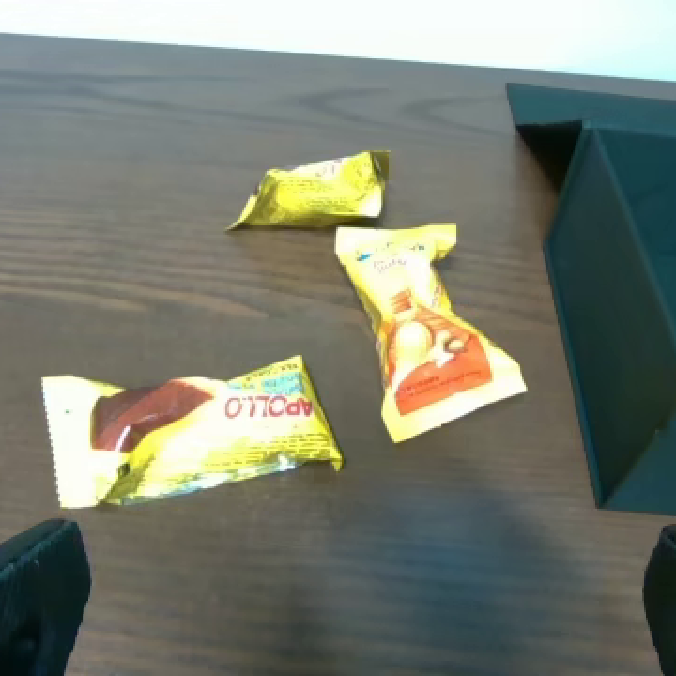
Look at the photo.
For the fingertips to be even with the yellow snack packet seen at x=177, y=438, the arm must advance 0.13 m.
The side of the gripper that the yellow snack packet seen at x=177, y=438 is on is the left.
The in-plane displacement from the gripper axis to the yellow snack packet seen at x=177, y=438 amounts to 0.07 m left and 0.07 m down.
